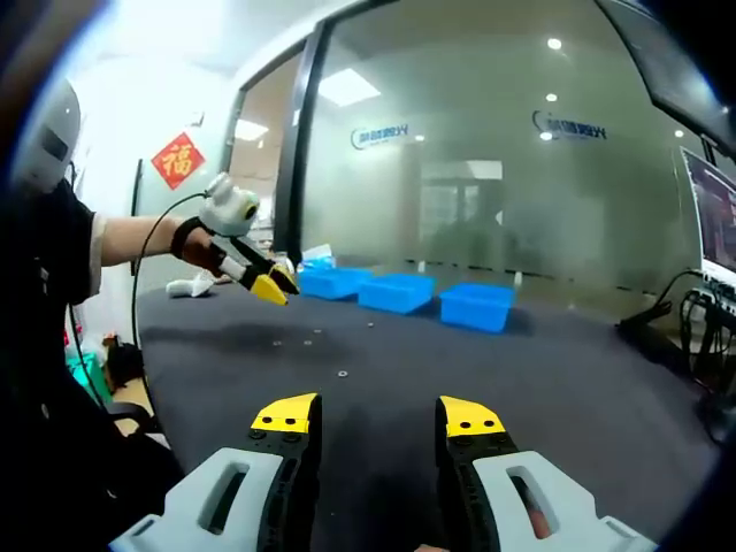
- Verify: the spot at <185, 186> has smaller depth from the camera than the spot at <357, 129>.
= No.
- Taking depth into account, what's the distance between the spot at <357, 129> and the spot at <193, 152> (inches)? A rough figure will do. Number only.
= 54
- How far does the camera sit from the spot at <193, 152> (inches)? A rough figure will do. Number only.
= 47
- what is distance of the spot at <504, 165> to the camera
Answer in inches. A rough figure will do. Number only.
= 22
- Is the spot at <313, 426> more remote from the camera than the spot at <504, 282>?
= No.
